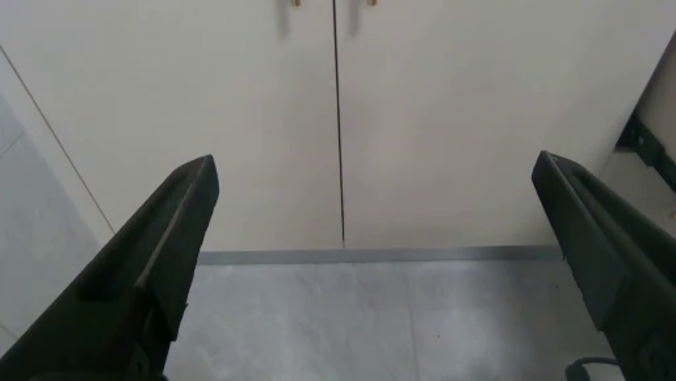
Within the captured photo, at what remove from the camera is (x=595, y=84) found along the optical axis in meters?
0.568

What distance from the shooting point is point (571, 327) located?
0.800 meters

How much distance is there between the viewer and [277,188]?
720 mm

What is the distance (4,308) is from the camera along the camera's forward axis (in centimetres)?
59.3

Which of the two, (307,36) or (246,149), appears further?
(246,149)

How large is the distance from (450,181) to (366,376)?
38.0 cm

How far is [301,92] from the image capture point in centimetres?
58.6

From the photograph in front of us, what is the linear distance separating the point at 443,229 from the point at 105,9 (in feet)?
2.047

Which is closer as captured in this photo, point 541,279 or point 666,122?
point 666,122

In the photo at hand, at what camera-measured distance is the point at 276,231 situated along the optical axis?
80.3cm

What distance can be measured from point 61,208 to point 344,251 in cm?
54.0

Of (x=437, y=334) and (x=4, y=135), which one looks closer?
(x=4, y=135)

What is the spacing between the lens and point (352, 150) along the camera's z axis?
660 millimetres

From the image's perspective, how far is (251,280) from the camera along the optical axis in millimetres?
940

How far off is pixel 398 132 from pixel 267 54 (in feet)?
0.716

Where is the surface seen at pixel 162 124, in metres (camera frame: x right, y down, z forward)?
(-0.258, -0.097, 0.625)

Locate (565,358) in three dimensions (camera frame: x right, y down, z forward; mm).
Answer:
(413, 305, 760)
